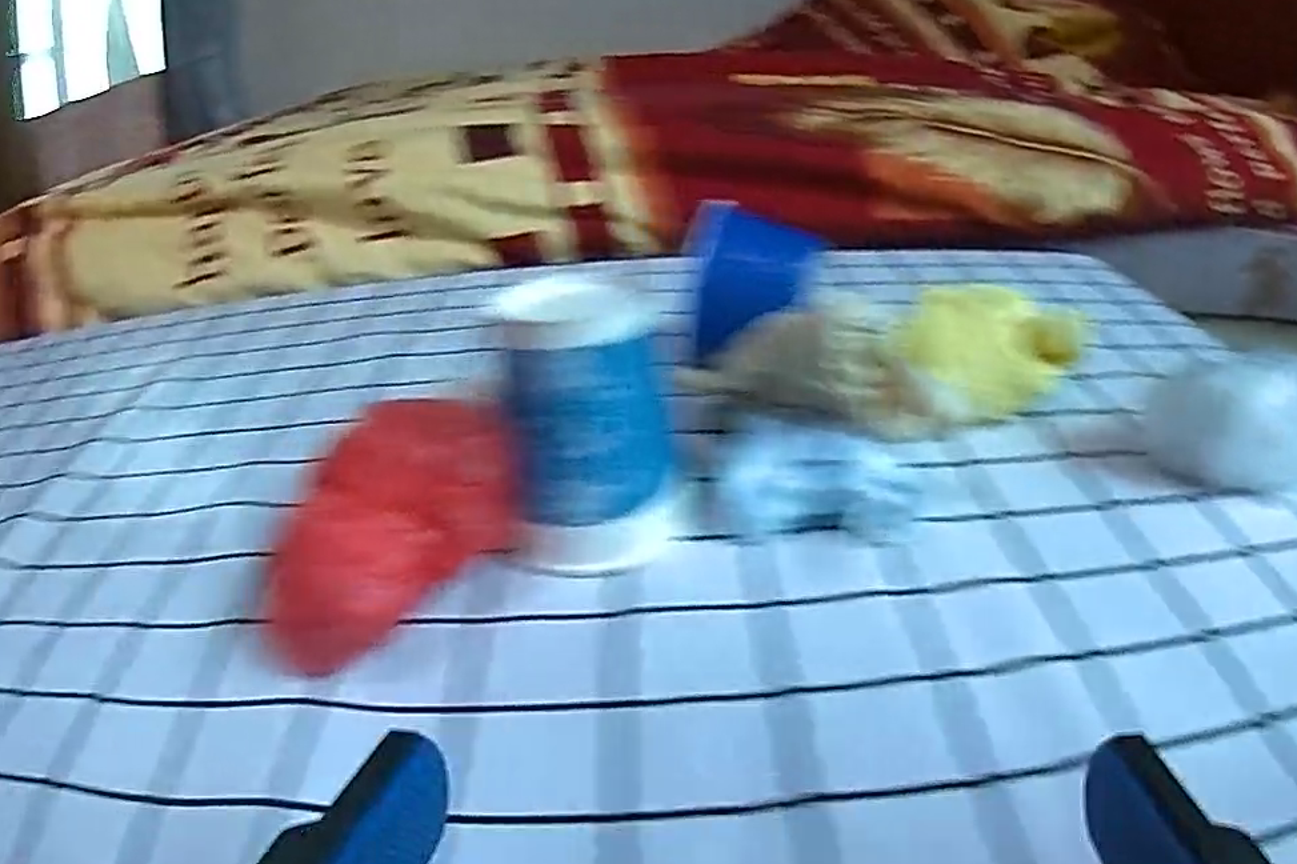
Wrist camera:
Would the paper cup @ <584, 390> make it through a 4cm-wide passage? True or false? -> False.
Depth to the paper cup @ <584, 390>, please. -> Around 24.0cm.
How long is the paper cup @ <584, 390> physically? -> Around 9.9cm.
